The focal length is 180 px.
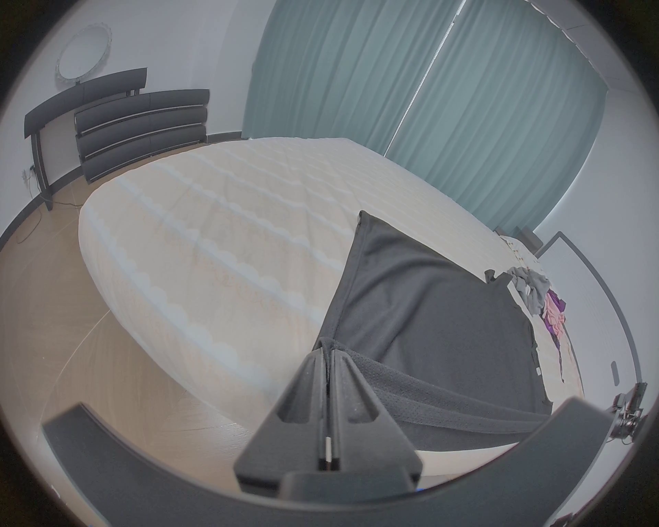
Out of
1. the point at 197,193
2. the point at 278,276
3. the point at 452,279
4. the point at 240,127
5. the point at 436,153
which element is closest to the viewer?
the point at 278,276

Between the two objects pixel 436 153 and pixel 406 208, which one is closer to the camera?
pixel 406 208

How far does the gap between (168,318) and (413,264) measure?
1.091 ft

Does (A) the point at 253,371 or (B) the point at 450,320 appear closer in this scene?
(A) the point at 253,371

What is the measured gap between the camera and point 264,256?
196 millimetres

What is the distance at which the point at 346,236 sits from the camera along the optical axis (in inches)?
10.93

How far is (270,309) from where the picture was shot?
15.9 centimetres

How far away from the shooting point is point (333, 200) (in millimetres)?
351

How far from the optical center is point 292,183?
0.34 m

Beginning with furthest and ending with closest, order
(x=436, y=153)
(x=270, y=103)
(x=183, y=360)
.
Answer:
(x=270, y=103) → (x=436, y=153) → (x=183, y=360)

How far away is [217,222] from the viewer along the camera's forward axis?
20.1cm

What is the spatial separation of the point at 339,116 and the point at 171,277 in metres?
1.85

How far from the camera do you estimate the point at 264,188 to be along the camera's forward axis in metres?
0.29

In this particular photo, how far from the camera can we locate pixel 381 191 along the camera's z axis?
20.23 inches

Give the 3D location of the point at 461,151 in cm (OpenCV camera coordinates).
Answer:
(113.1, -95.4, 113.5)

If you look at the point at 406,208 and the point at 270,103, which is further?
the point at 270,103

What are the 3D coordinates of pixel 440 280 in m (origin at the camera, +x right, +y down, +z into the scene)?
(0.201, 0.031, 0.287)

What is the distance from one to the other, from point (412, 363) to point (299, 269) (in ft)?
0.53

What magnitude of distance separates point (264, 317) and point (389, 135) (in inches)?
68.72

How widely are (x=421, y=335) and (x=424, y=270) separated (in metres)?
0.13

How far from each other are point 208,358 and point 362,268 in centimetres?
19.8

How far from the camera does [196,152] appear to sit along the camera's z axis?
0.989 feet

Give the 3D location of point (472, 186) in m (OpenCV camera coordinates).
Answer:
(1.299, -0.694, 1.261)
